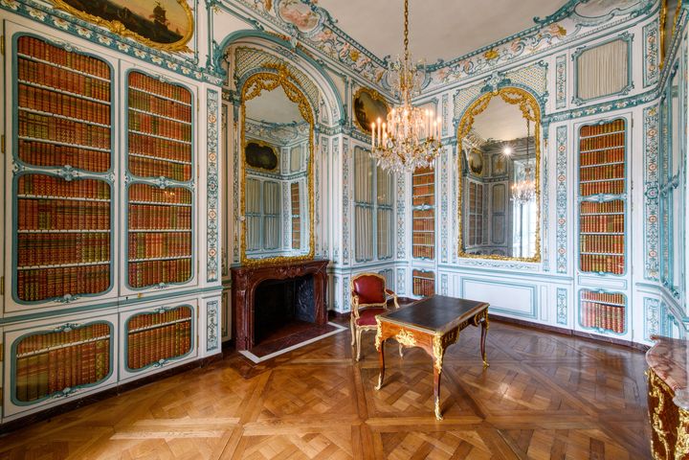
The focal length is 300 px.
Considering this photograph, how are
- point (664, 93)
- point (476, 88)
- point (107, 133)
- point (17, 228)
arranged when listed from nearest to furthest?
point (17, 228), point (107, 133), point (664, 93), point (476, 88)

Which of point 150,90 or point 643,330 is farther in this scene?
point 643,330

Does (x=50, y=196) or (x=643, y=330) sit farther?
(x=643, y=330)

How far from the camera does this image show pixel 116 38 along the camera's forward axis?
2.77m

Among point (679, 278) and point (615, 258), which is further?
point (615, 258)

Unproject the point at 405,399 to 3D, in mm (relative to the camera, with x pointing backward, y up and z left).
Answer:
(-2643, -1512, -544)

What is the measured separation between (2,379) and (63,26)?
2.89 meters

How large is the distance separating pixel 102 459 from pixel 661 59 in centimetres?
673

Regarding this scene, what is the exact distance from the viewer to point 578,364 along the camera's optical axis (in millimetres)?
3340

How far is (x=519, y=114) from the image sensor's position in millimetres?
4930

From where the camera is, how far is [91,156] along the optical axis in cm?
266

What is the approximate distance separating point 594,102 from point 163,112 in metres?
5.55

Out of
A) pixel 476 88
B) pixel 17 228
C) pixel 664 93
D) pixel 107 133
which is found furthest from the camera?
pixel 476 88

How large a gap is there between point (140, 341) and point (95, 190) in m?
1.50

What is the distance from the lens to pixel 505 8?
403cm

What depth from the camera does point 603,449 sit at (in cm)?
203

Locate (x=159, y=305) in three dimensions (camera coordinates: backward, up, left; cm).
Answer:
(-304, -77, 190)

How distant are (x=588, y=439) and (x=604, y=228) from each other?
3.08 metres

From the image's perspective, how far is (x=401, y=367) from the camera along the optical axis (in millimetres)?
3254

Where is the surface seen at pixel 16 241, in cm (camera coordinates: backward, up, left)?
(-231, -9, 257)

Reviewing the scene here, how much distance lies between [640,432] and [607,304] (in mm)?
2388

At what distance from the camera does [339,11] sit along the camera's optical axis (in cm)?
408

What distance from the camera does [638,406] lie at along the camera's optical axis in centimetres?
251
